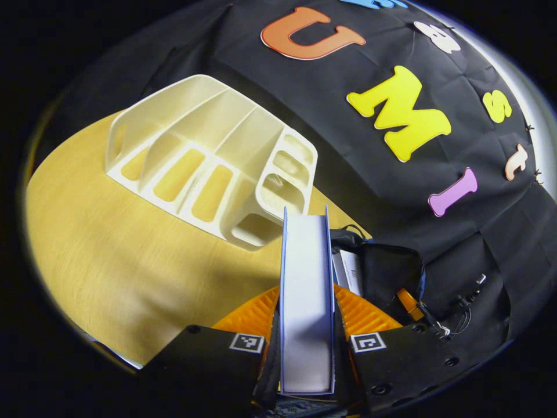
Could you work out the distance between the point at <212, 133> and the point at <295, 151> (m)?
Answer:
About 0.196 meters, straight-line.
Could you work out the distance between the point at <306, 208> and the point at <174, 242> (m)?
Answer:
About 0.220 meters, straight-line.
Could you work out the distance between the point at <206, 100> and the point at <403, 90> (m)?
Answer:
About 0.594 meters, straight-line.
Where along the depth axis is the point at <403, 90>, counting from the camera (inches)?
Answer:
Approximately 14.8 inches.
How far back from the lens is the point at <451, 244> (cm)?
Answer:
It's 55.5 centimeters away.
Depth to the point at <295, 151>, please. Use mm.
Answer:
It's 360 millimeters away.
